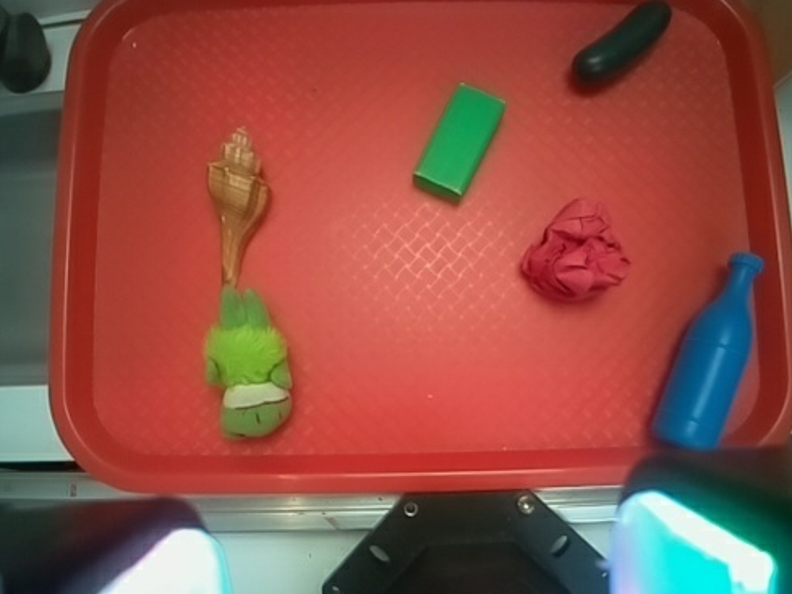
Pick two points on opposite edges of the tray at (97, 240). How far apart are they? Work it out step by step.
True size: about 41.3 cm
Edges: (56, 232), (787, 219)
Size in pixels = sqrt((787 - 56)^2 + (232 - 219)^2) = 731 px
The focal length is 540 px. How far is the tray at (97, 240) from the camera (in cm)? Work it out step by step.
Depth = focal length * true size / size in pixels = 540 * 41.3 / 731 = 30.5 cm
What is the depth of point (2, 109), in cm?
30.8
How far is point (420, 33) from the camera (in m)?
0.315
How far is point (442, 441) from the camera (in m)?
0.297
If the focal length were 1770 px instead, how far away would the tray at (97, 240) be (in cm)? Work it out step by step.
Depth = focal length * true size / size in pixels = 1770 * 41.3 / 731 = 100.0 cm
